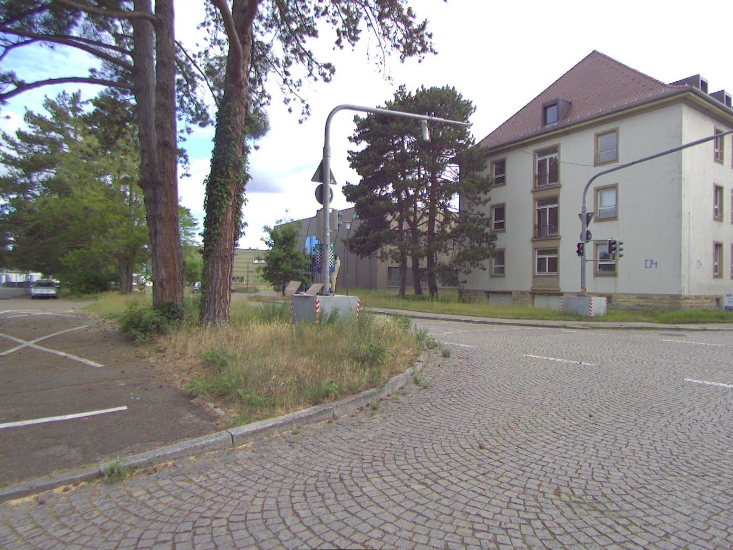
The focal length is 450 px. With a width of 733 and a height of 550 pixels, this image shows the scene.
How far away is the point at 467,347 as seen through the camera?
416 inches

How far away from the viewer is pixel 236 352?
7.43 m

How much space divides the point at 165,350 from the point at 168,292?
309 centimetres

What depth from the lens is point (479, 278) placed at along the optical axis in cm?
3790

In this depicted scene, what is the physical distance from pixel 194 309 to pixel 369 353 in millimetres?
6867

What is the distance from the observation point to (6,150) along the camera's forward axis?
40.6 m

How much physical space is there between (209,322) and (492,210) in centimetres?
3490

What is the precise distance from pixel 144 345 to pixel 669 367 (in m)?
9.54

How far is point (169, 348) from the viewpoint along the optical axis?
26.3ft

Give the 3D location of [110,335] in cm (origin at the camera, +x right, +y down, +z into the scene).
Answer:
(-567, 129, 975)

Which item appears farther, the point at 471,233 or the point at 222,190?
the point at 471,233

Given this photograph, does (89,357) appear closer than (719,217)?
Yes

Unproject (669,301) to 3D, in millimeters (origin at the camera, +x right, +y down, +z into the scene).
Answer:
(17401, 1469, 26712)

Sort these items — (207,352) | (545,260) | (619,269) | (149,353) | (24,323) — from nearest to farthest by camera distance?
(207,352) → (149,353) → (24,323) → (619,269) → (545,260)

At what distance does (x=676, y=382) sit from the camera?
23.6ft

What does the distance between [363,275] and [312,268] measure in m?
38.3

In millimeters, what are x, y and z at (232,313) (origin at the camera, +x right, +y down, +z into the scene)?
(-3414, 936, 11333)

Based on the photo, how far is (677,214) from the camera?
26561 mm

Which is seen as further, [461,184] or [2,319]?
[461,184]

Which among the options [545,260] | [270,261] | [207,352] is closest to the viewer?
[207,352]

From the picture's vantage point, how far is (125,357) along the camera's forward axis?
24.8 ft

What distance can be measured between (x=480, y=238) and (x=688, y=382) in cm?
2763

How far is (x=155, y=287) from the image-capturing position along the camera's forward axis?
10.5 meters
